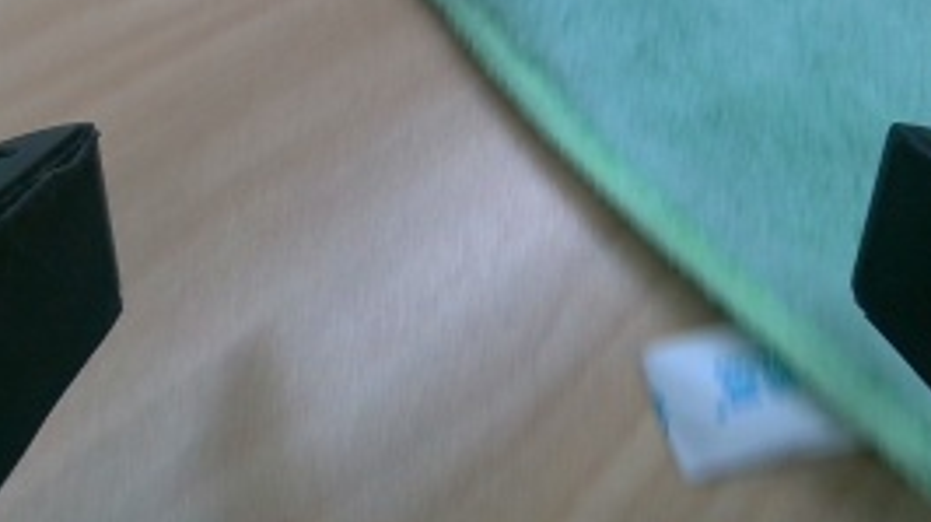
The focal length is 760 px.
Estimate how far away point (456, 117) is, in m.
0.148
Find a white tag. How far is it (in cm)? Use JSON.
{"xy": [743, 422], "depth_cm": 12.2}
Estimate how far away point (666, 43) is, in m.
0.155
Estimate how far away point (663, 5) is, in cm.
16.0
